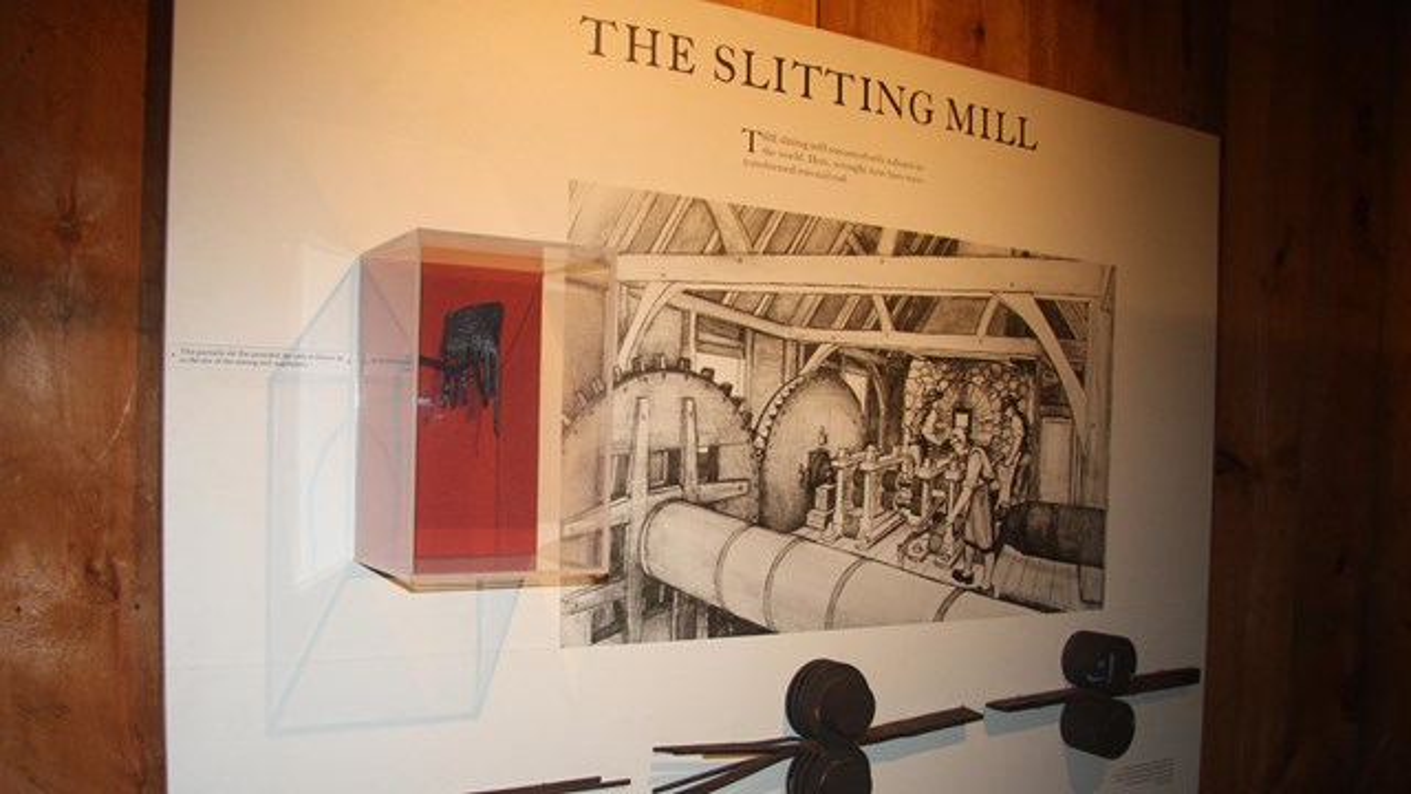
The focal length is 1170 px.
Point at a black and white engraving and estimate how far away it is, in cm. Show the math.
Position in the image: (836, 426)
Opposite edges: (567, 409), (1105, 444)
Apparent span = sqrt((1105 - 567)**2 + (444 - 409)**2) = 539 px
Physical span ~ 87.4 cm
Distance = focal length * physical span / apparent span = 1170 * 87.4 / 539 = 189.7 cm
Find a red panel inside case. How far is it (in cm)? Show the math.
Position in the image: (466, 433)
Opposite edges: (472, 563), (483, 267)
Apparent span = sqrt((483 - 472)**2 + (563 - 267)**2) = 296 px
Physical span ~ 37.0 cm
Distance = focal length * physical span / apparent span = 1170 * 37.0 / 296 = 146.2 cm
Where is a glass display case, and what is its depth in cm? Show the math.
Position in the image: (481, 411)
Opposite edges: (481, 239), (481, 583)
Apparent span = 583 - 239 = 344 px
Physical span ~ 43.4 cm
Distance = focal length * physical span / apparent span = 1170 * 43.4 / 344 = 147.6 cm
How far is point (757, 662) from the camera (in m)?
1.83
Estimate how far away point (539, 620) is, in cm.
164.4
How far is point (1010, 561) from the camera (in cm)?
209.8
